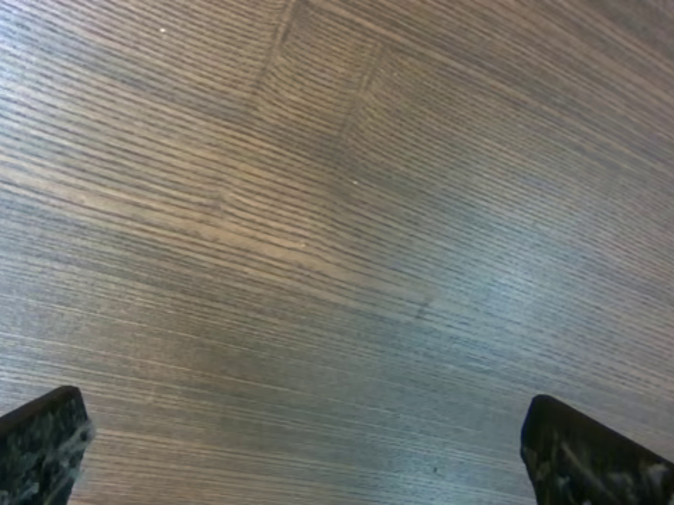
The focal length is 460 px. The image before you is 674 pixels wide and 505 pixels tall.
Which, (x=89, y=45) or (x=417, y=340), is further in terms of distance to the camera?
(x=417, y=340)

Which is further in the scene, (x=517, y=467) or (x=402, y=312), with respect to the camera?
(x=517, y=467)

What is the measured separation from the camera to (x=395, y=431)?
227 millimetres

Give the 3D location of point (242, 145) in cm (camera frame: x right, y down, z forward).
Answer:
(-3.6, -4.0, 16.8)

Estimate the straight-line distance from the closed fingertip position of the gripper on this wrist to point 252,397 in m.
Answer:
0.11

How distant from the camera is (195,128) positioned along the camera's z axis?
162 mm

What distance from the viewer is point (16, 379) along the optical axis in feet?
0.55

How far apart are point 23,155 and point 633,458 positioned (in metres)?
0.18

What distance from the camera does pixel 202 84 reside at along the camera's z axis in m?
0.16

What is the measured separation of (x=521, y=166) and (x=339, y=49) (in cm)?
9.6

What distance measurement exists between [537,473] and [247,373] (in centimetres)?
12.9

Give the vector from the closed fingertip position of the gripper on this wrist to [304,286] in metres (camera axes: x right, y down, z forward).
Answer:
(-0.008, -0.020, 0.096)

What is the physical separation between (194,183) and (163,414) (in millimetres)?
99

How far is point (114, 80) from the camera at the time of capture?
15.0cm

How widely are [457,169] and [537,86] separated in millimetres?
49

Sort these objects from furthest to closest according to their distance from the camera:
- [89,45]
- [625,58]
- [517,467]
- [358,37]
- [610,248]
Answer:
[517,467] → [610,248] → [625,58] → [358,37] → [89,45]

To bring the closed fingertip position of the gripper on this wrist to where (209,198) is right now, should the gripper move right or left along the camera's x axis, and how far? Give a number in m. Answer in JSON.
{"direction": "left", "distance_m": 0.042}

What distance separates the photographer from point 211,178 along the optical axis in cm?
16.8

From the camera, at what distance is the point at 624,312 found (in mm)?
250

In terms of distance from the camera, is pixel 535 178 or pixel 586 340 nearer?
pixel 535 178

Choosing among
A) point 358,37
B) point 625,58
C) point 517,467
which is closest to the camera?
point 358,37

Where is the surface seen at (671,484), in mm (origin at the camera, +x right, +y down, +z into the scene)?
(45, 31, 63)

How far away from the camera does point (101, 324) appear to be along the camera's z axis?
17.0 cm

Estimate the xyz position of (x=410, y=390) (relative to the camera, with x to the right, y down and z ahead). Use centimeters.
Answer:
(3.5, 6.7, 22.3)

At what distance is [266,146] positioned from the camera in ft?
0.56

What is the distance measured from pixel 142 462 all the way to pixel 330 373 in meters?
0.09

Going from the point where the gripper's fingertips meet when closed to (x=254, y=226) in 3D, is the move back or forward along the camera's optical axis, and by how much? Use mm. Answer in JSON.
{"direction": "forward", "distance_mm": 83}
